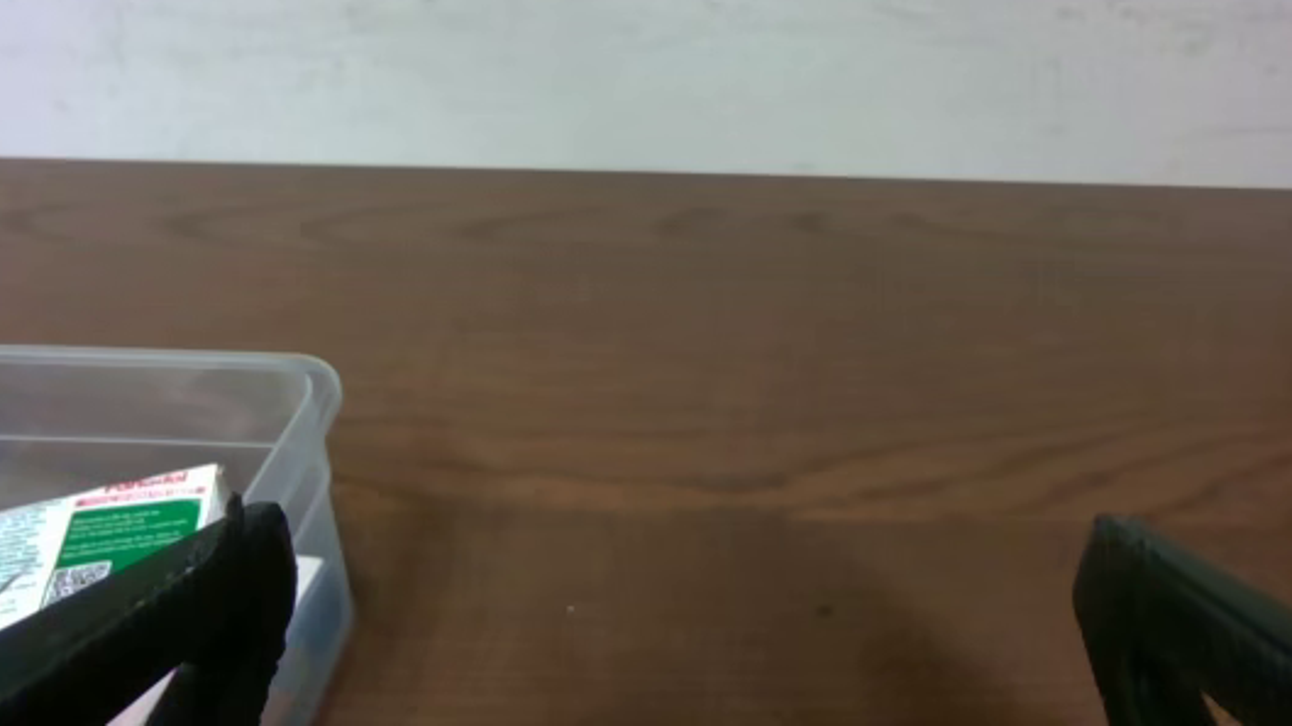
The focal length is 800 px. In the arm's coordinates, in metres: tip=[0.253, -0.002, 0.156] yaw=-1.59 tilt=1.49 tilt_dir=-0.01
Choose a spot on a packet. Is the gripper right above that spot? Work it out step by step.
Packet: at (84, 531)
Spot straight below the gripper: below the image
Offset right in the image ≈ -0.176 m
Offset up in the image ≈ 0.096 m
Image right, in the arm's axes = (cos(yaw), sin(yaw)) = (cos(-1.59), sin(-1.59)) = (-0.019, -1.000)
Image up, in the arm's axes = (-sin(yaw), cos(yaw)) = (1.000, -0.019)
Move = offset right × image right + offset up × image up = -0.176 × (-0.019, -1.000) + 0.096 × (1.000, -0.019) = (0.099, 0.174) m
Target = tip + move = (0.253, -0.002) + (0.099, 0.174) = (0.352, 0.172) m
Distance to move = √(0.099² + 0.174²) = 0.200 m
Lined up (within 0.02 m)? 0.200 ≥ 0.02, so no
